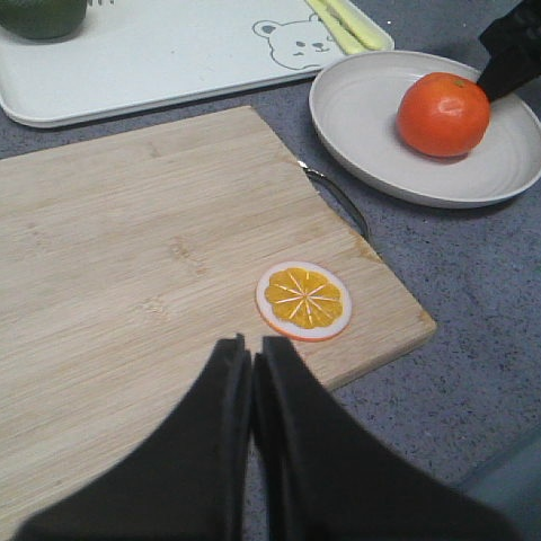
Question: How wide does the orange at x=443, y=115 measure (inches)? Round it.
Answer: About 3 inches.

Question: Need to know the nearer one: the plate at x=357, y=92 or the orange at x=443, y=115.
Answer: The orange.

